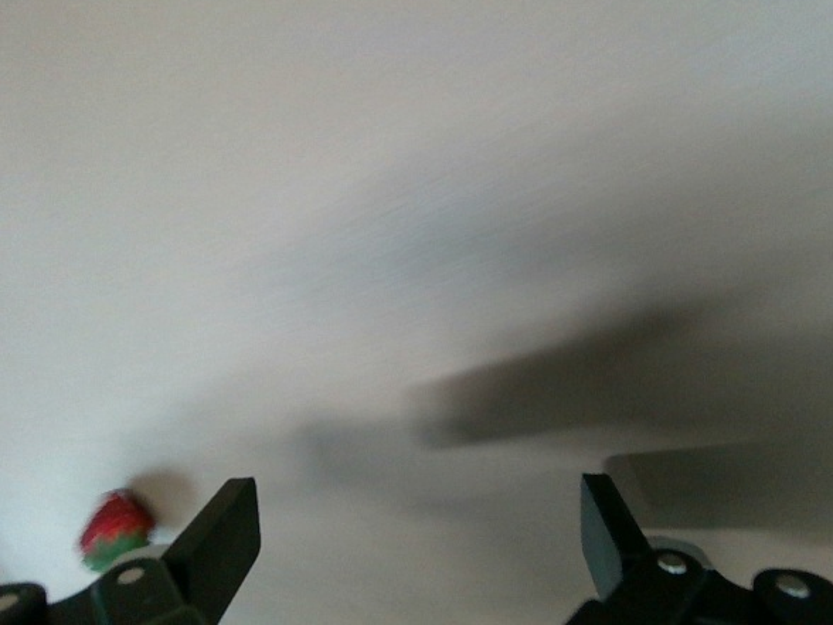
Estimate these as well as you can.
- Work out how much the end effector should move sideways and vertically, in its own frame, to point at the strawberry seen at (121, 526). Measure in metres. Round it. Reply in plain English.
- The in-plane displacement from the gripper axis to the strawberry seen at (121, 526) amounts to 0.15 m left and 0.07 m down.
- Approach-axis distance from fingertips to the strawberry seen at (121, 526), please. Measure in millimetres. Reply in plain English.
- In the gripper's forward direction, the gap from the tips to the strawberry seen at (121, 526) measures 99 mm.
